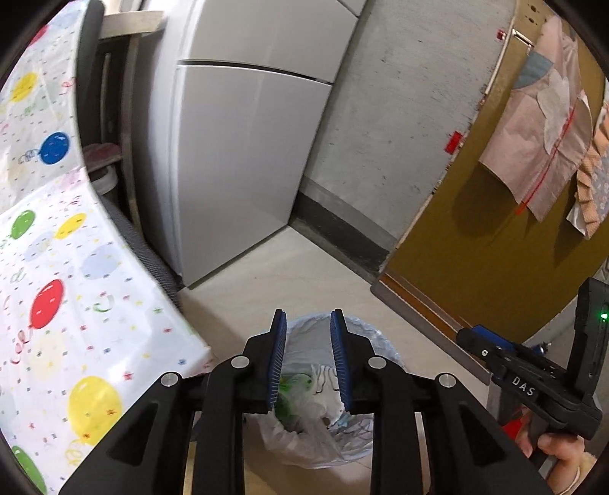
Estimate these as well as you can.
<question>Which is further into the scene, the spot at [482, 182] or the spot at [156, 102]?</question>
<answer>The spot at [482, 182]</answer>
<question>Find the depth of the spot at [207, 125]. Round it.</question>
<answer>14 inches</answer>
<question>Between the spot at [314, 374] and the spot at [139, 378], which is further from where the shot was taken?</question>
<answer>The spot at [314, 374]</answer>
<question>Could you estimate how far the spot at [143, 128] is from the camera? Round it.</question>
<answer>16 inches</answer>
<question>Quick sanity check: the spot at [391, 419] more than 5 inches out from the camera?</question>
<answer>No</answer>
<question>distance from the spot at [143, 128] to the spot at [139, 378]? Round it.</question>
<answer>22 inches</answer>
